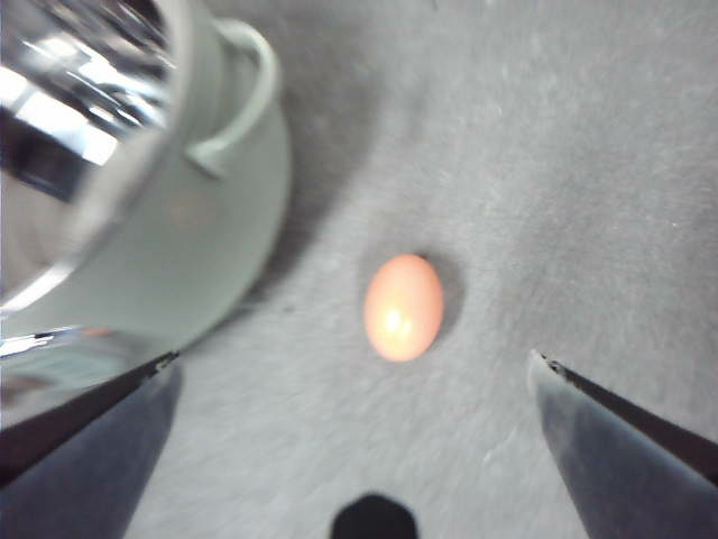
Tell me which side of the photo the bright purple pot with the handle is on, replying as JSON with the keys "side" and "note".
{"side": "left", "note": "The pot is pale grey-green, not bright purple."}
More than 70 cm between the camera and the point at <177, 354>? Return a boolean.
false
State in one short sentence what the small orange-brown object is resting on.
It is resting on a grey surface.
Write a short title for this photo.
Gripper above a tabletop
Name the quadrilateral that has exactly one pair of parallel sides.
A trapezoid (trapezium)
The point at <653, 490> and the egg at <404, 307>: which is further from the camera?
the egg at <404, 307>
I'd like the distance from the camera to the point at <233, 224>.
26.8 cm
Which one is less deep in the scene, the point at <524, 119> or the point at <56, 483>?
the point at <56, 483>
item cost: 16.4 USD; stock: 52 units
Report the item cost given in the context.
16.4 USD
